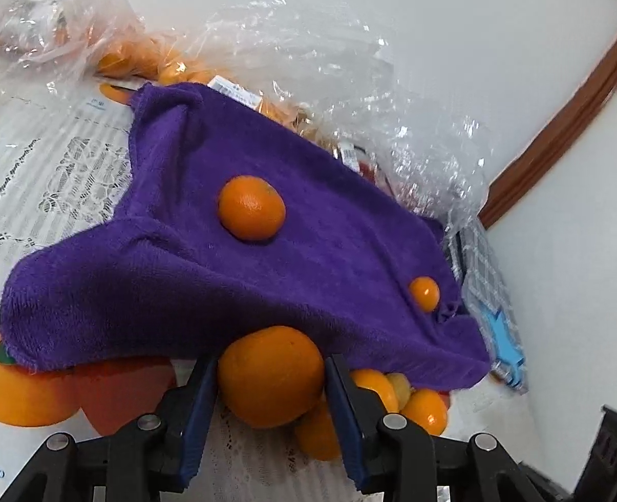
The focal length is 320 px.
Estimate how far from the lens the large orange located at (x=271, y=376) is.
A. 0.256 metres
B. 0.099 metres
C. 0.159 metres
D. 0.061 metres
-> B.
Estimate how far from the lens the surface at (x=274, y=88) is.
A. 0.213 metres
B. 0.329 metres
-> B.
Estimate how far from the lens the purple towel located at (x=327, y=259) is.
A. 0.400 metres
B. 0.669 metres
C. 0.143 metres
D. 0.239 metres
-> D.
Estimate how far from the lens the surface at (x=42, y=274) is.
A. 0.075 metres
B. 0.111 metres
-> A.
